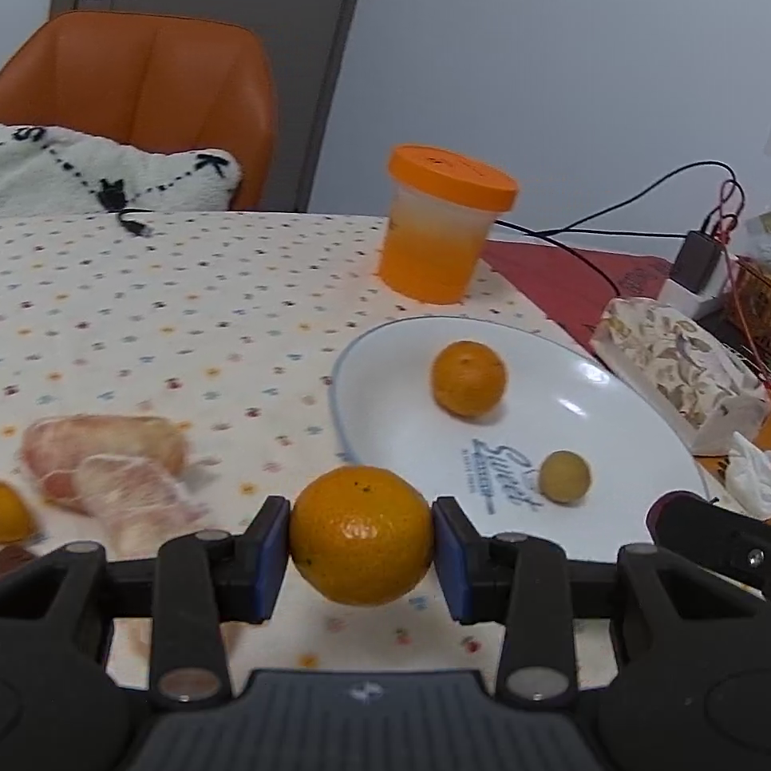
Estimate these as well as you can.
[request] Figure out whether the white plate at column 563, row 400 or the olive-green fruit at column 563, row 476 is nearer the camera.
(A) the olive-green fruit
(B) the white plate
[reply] A
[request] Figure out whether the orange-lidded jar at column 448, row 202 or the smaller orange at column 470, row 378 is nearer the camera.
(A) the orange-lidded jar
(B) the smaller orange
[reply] B
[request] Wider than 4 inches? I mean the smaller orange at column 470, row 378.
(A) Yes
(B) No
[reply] B
